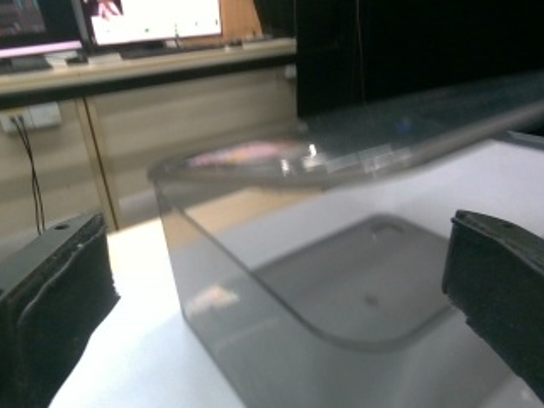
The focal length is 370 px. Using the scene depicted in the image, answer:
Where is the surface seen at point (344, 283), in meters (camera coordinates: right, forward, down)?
(0.053, 0.280, 0.059)

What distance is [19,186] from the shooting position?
1.143m

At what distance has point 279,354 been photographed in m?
0.135

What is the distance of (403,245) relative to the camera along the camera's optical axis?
32.1cm

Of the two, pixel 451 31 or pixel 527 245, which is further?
pixel 451 31

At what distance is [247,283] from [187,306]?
4.17 inches

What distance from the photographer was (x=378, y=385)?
11.4cm

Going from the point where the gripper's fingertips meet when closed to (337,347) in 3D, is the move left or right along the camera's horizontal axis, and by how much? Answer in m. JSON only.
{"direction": "right", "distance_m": 0.019}

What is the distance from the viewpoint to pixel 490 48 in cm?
114.1

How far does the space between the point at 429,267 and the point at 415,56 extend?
4.011 feet

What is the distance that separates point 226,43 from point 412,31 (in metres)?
0.809

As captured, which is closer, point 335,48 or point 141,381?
point 141,381

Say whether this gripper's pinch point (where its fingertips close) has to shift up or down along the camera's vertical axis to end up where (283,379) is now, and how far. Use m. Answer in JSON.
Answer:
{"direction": "down", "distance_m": 0.059}

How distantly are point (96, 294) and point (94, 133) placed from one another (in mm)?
1342

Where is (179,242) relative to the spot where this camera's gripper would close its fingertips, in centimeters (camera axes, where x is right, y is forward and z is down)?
(-5.0, 8.2, 1.3)

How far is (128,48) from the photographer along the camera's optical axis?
151.1 cm

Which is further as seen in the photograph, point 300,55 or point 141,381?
point 300,55

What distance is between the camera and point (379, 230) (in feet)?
1.127

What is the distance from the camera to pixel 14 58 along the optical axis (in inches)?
51.18

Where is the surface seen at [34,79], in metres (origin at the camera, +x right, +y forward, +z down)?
(-0.707, 1.037, -0.373)

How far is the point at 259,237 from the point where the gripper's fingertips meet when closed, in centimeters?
18.5

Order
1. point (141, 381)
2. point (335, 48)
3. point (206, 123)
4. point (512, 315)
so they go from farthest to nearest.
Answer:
point (206, 123) > point (335, 48) > point (141, 381) > point (512, 315)

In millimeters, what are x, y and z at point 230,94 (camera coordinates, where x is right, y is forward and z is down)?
(-180, 1559, -466)

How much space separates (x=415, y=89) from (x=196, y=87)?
82.0 centimetres

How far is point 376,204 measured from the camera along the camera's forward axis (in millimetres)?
377

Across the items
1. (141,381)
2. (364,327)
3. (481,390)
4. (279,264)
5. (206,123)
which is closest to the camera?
(481,390)

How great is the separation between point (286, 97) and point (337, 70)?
40.3cm
